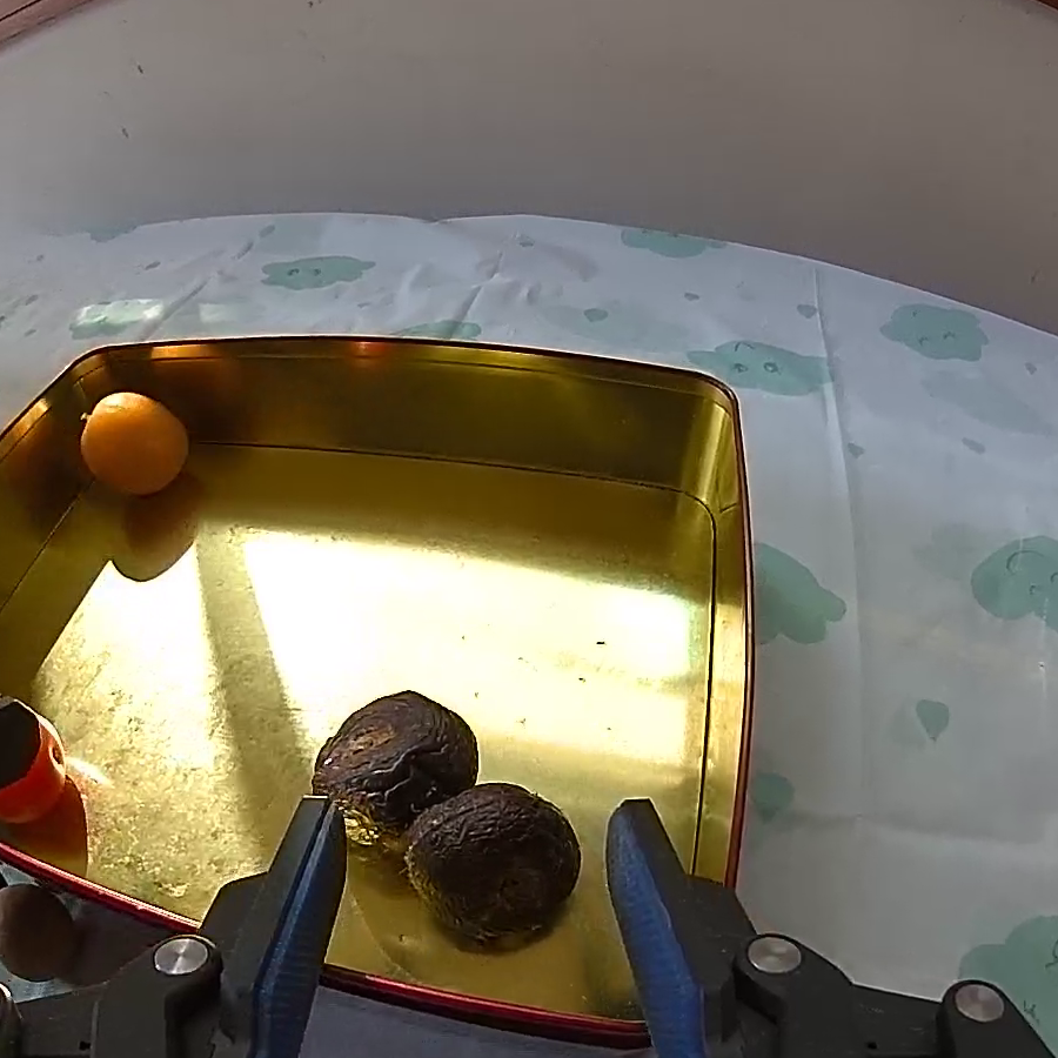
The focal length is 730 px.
Input: If the dark wrinkled fruit near (494, 855) got shoved toward the orange near (135, 447), would it move to the right from the camera's view?
Output: no
Input: Would choosing the dark wrinkled fruit near (494, 855) be an error if the request was for whichever of the dark wrinkled fruit near (494, 855) and the red tomato near (24, 802) is further right in the image?
Output: no
Input: If the camera pans steadily, which direction, left or right, keeps the orange near (135, 447) in view the longest?
Output: left
Input: If this photo were printed as a transparency, would the red tomato near (24, 802) appear on the right or left when viewed face-up?
Output: left
Input: Suppose a person claims the orange near (135, 447) is closer to the lens than the dark wrinkled fruit near (494, 855). Is that person wrong or right?
Output: wrong
